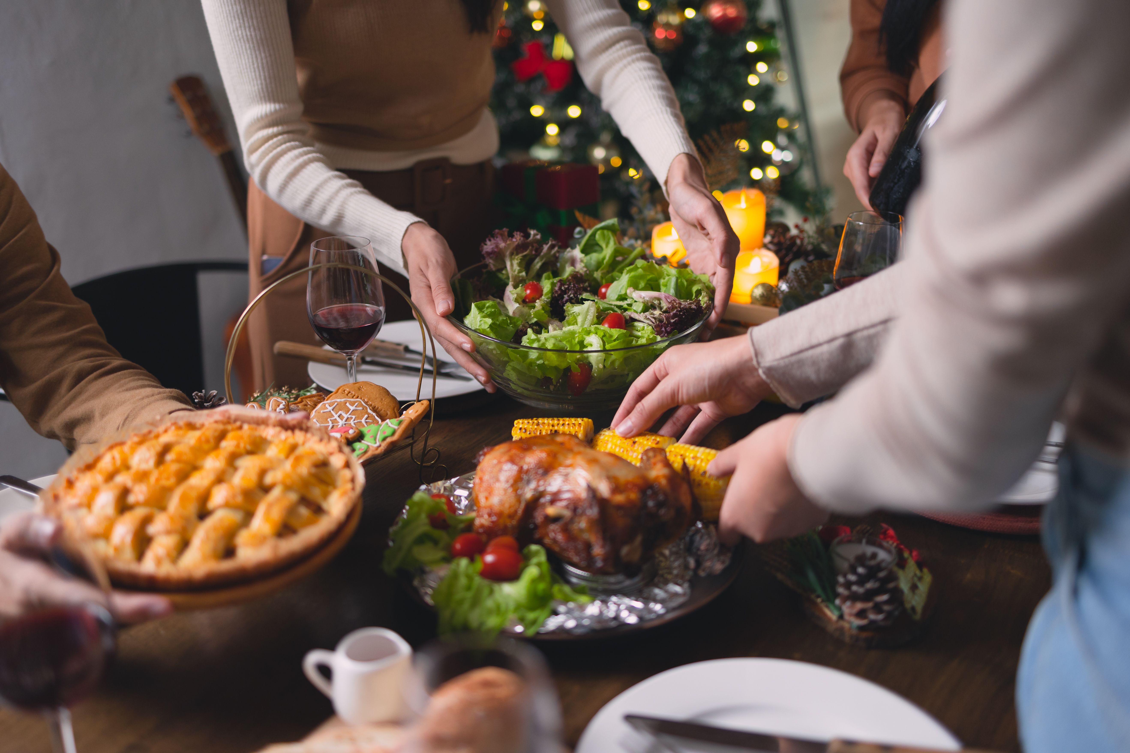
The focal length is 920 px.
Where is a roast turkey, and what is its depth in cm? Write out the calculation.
Position in the image: (581, 500)
Opposite edges: (475, 484), (692, 518)
Size in the image = sqrt((692 - 475)^2 + (518 - 484)^2) = 220 px
Real size ≈ 19.4 cm
Depth = focal length * real size / size in the image = 920 * 19.4 / 220 = 81.1 cm
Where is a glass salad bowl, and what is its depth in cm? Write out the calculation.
Position in the image: (567, 370)
Opposite edges: (479, 364), (696, 339)
Size in the image = sqrt((696 - 479)^2 + (364 - 339)^2) = 218 px
Real size ≈ 26.4 cm
Depth = focal length * real size / size in the image = 920 * 26.4 / 218 = 111.4 cm
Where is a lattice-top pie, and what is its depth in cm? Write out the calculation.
Position in the image: (207, 499)
Opposite edges: (49, 513), (363, 483)
Size in the image = sqrt((363 - 49)^2 + (513 - 483)^2) = 315 px
Real size ≈ 26.1 cm
Depth = focal length * real size / size in the image = 920 * 26.1 / 315 = 76.2 cm
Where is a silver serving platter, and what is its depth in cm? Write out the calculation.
Position in the image: (616, 594)
Opposite edges: (406, 577), (724, 587)
Size in the image = sqrt((724 - 406)^2 + (587 - 577)^2) = 318 px
Real size ≈ 27.4 cm
Depth = focal length * real size / size in the image = 920 * 27.4 / 318 = 79.3 cm
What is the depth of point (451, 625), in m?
0.756
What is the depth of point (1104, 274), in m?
0.496
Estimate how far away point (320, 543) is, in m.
0.733
